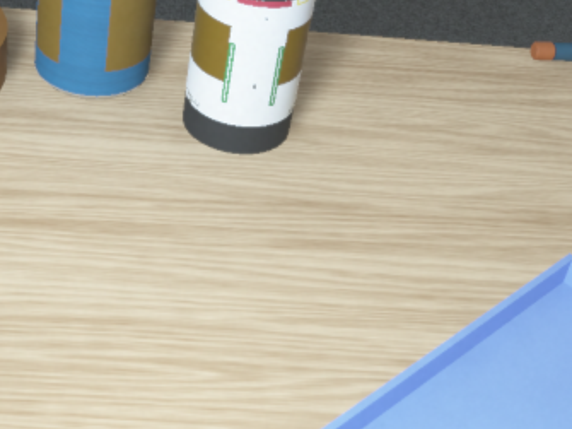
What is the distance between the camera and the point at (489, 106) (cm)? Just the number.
58.7
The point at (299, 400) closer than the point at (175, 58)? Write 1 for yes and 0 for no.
1
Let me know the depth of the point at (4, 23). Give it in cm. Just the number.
53.4
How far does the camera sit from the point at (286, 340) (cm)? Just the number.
44.1
